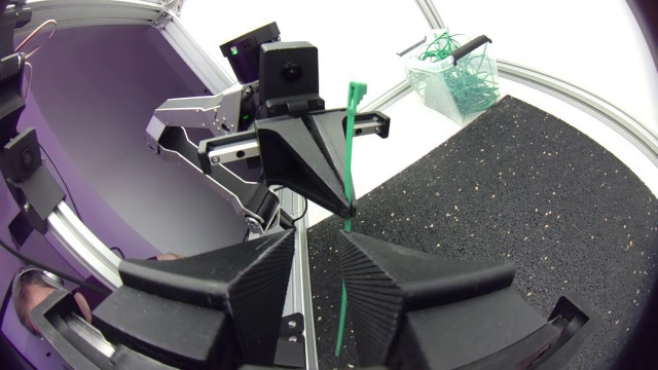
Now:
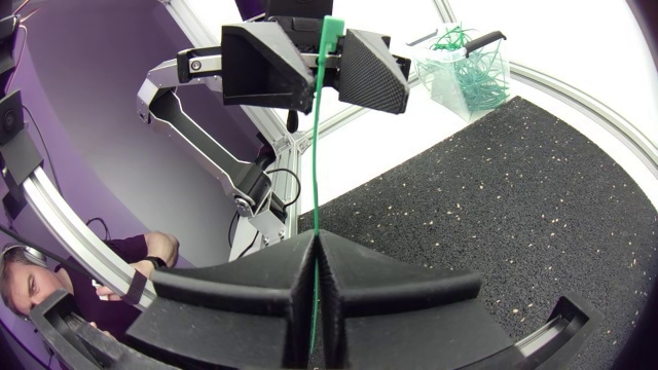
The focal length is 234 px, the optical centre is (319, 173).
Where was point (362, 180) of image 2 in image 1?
[365, 190]
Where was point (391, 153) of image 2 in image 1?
[390, 162]
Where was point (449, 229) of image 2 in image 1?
[449, 230]
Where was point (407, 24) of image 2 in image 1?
[396, 33]
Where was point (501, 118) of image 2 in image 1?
[492, 119]
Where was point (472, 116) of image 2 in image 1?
[465, 119]
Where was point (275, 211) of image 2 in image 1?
[284, 226]
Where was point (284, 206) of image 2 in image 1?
[292, 220]
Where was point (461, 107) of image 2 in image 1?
[453, 111]
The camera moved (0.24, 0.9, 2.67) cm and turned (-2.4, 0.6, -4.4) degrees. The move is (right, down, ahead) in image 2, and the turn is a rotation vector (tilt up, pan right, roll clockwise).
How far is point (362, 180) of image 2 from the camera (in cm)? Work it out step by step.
Same point in image 1: (365, 190)
Lens distortion: small
Corrected for the turn = (365, 190) rotated by (2.4, -0.6, 4.4) degrees = (361, 184)
Disparity in y = 184 - 180 = 4 px, too small to triangulate
Depth by eye: about 49.6 cm
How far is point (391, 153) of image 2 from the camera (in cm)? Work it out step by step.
Same point in image 1: (390, 162)
Lens distortion: small
Corrected for the turn = (390, 162) rotated by (2.4, -0.6, 4.4) degrees = (389, 158)
Disparity in y = 158 - 153 = 5 px, too small to triangulate
Depth by eye: about 51.1 cm
